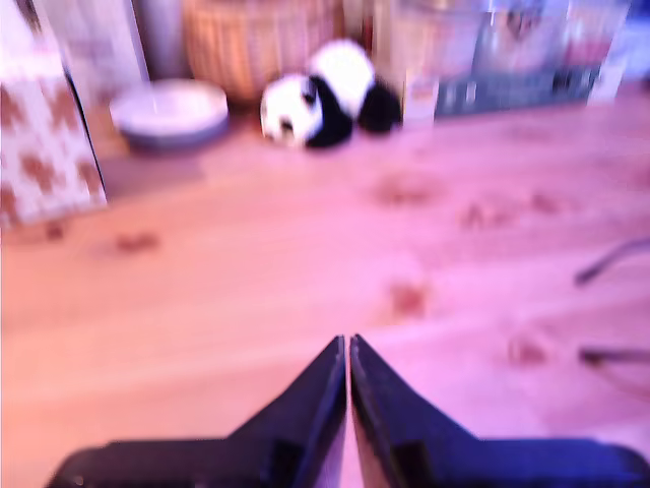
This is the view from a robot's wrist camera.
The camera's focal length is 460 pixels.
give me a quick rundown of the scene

A dark two-finger gripper points out over a knotty wooden table lit with pinkish-purple light. Along the back there's a woven basket, a panda toy, a shallow round white dish and some clear containers, with a brown-and-white patterned item at the left. Two thin dark arms, maybe from a pair of glasses, poke in from the right, and the image is a bit blurry.

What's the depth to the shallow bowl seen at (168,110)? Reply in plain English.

Somewhere near 51.9 cm.

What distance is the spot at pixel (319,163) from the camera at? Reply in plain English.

Somewhere near 47.4 cm.

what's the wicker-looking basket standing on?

the wooden tabletop

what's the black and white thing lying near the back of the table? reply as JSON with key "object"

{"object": "toy panda"}

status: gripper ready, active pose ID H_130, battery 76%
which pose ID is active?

The active pose ID is H_130.

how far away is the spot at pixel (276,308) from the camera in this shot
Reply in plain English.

Its depth is about 31.6 cm.

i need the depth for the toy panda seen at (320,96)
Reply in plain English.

Depth: 49.3 cm.

